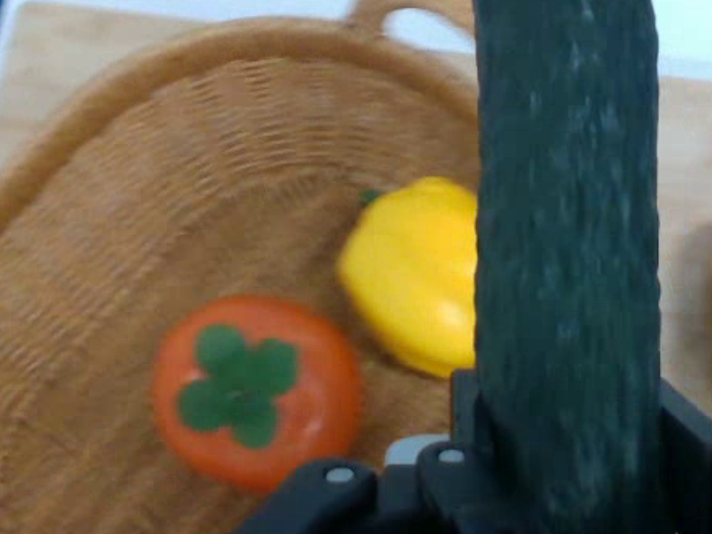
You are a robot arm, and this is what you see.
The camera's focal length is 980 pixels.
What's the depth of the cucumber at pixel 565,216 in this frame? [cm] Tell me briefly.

About 15.6 cm from the camera.

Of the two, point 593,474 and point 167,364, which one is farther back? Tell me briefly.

Point 167,364, it's more distant.

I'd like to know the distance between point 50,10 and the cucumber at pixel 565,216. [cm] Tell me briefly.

About 45.0 cm, straight-line.

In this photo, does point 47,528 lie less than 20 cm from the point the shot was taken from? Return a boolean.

false

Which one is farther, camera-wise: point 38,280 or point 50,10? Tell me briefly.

Looks like point 50,10.

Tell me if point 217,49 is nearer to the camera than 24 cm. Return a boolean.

false

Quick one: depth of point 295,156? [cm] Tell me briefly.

Around 48.1 cm.

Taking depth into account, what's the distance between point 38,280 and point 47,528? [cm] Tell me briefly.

~11.5 cm

